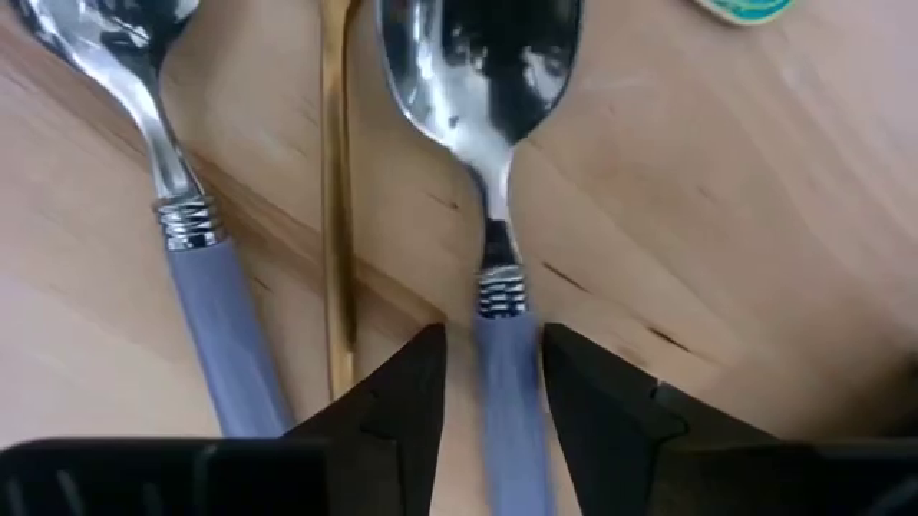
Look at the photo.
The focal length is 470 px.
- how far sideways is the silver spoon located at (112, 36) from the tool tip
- left by 66 mm
